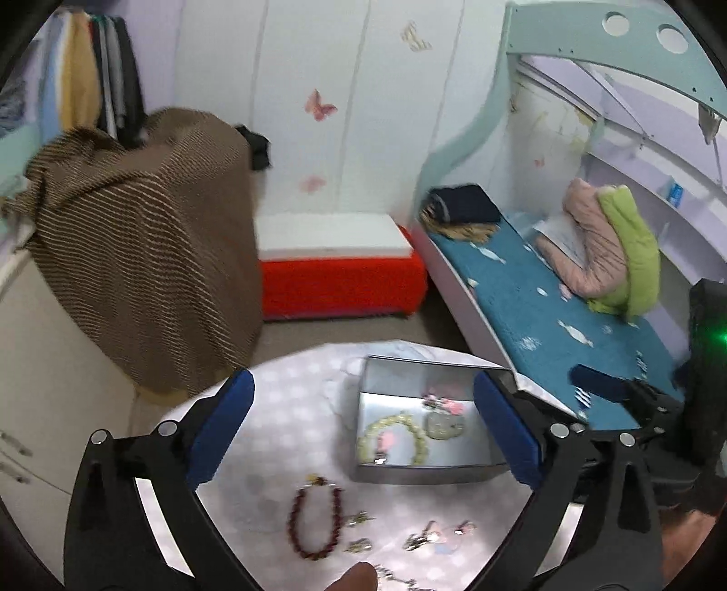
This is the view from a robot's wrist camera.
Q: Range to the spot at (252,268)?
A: Around 0.847 metres.
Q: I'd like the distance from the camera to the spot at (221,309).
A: Around 0.540 metres.
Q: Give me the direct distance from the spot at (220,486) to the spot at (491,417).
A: Around 0.225 metres.
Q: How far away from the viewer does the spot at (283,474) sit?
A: Around 0.196 metres.
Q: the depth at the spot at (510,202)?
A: Around 1.394 metres.
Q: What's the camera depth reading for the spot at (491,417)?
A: Around 0.090 metres.
